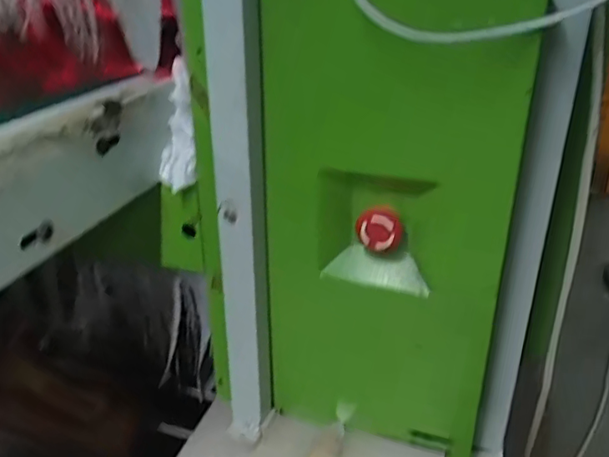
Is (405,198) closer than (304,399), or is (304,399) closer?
(405,198)

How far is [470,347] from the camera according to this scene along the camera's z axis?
0.509 m

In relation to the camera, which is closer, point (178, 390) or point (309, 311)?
point (309, 311)

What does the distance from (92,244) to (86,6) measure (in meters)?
0.237

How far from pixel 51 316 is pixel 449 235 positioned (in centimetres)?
43.9

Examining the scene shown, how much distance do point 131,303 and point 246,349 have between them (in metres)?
0.161

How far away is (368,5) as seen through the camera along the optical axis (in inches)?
14.85

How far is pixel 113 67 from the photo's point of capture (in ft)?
1.729

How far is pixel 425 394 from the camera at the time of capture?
0.538 m

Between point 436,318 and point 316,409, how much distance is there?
0.542 ft

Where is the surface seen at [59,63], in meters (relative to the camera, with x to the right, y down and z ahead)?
(-0.222, -0.149, 0.535)

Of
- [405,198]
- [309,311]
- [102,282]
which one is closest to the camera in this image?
[405,198]

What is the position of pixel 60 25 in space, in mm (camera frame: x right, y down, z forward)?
(-214, -178, 518)

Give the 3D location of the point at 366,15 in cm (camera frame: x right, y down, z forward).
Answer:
(4.1, -14.0, 38.7)

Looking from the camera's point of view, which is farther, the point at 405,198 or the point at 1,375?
the point at 1,375

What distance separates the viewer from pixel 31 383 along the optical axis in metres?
0.659

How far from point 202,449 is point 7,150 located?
324 mm

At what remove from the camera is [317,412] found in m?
0.584

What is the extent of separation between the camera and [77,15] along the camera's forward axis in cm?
51.3

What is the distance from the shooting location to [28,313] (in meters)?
0.662

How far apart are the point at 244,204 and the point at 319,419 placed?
0.246 metres

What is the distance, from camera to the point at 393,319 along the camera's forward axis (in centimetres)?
51.7

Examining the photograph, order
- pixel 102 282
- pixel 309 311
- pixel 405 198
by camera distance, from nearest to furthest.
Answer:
pixel 405 198 < pixel 309 311 < pixel 102 282
